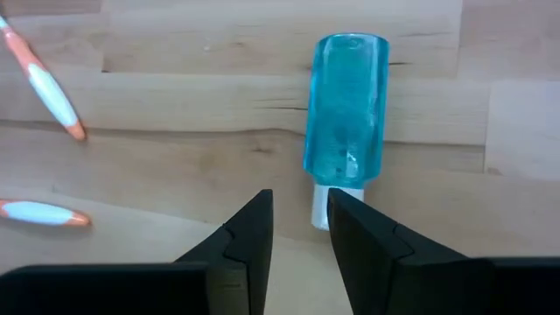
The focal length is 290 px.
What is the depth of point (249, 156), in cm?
16.0
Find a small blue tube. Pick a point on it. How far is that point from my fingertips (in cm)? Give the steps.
Where the fingertips would meet: pixel (305, 202), depth ≈ 10.9 cm
Small blue tube: pixel (345, 122), depth ≈ 12.4 cm
Forward = object depth - fingertip depth = 12.4 - 10.9 = 1.5 cm
Right of the fingertips ≈ 1.9 cm
Down from the fingertips ≈ -3.2 cm
Total distance = √(forward² + right² + down²) = √(1.5² + 1.9² + (-3.2)²) = 4.0 cm
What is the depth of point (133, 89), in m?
0.186
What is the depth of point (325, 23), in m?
0.154
